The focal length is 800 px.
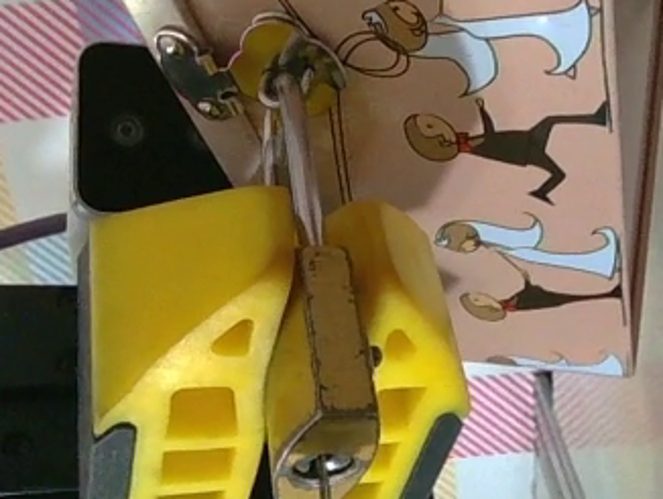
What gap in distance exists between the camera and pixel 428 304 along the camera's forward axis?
0.116 meters

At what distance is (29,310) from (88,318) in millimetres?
56

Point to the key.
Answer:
(328, 497)

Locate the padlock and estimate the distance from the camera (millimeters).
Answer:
(338,355), 101 millimeters

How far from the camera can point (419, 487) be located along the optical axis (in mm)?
143

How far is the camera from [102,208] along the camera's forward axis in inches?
7.39

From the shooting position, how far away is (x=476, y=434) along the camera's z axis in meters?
0.726

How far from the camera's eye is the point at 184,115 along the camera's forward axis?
199 mm

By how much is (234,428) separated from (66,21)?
0.554 meters

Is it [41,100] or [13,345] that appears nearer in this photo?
[13,345]

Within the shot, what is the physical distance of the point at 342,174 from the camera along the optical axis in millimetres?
168

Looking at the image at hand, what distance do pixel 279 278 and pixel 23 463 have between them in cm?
8.5

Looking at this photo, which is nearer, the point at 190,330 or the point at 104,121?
the point at 190,330

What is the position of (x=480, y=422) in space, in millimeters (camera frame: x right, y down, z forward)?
(136, 157, 720)

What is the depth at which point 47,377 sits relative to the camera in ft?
0.542

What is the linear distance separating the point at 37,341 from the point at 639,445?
0.319 m

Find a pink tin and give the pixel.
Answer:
[517,19]

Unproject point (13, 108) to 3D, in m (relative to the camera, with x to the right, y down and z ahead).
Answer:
(-0.249, -0.110, 0.630)

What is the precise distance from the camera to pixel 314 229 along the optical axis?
0.365 ft

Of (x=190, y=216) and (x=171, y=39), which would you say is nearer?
(x=190, y=216)
